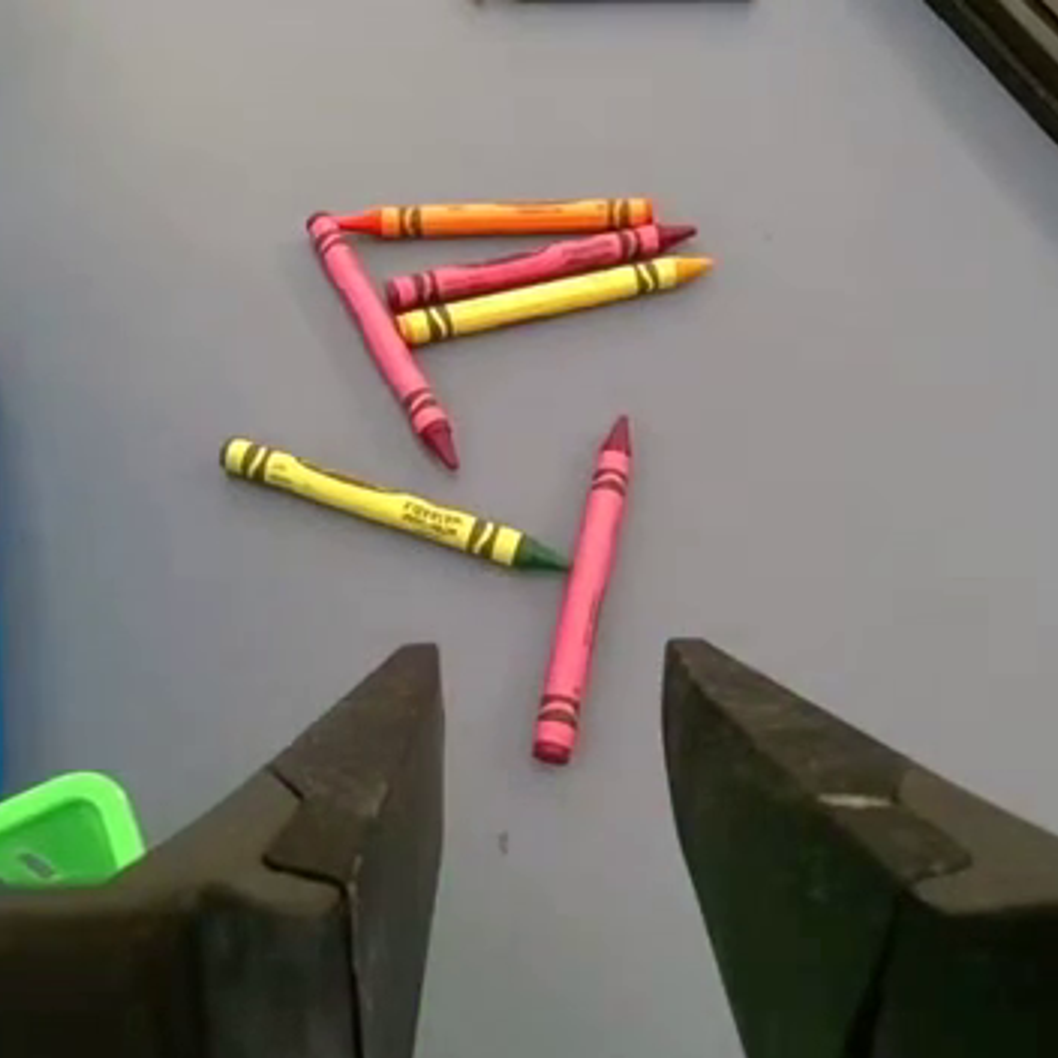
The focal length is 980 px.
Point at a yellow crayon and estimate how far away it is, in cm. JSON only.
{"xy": [431, 326], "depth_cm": 26.4}
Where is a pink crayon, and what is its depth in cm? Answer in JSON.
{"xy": [557, 725], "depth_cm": 21.5}
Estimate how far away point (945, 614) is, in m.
0.23
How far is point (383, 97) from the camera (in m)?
0.31
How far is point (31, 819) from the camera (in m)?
0.16
